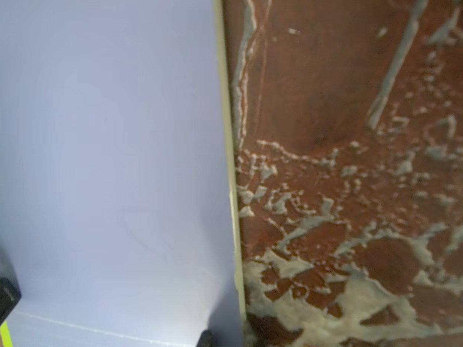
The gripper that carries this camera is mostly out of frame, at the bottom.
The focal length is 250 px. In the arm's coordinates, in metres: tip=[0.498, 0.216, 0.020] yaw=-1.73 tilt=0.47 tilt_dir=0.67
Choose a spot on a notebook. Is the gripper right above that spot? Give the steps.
Notebook: at (81, 73)
Where the gripper would land: (230, 341)
Gap right in the picture ≈ -0.055 m
Gap up in the picture ≈ 0.091 m
Picture right, in the arm's axes = (cos(yaw), sin(yaw)) = (cos(-1.73), sin(-1.73)) = (-0.159, -0.987)
Picture up, in the arm's axes = (-sin(yaw), cos(yaw)) = (0.987, -0.159)
Move = gap right · picture right + gap up · picture up = -0.055 · (-0.159, -0.987) + 0.091 · (0.987, -0.159) = (0.099, 0.040) m
Goal = tip + move = (0.498, 0.216) + (0.099, 0.040) = (0.597, 0.256) m
Length of the move = √(0.099² + 0.040²) = 0.107 m
Lined up (within 0.02 m)? 0.107 ≥ 0.02, so no
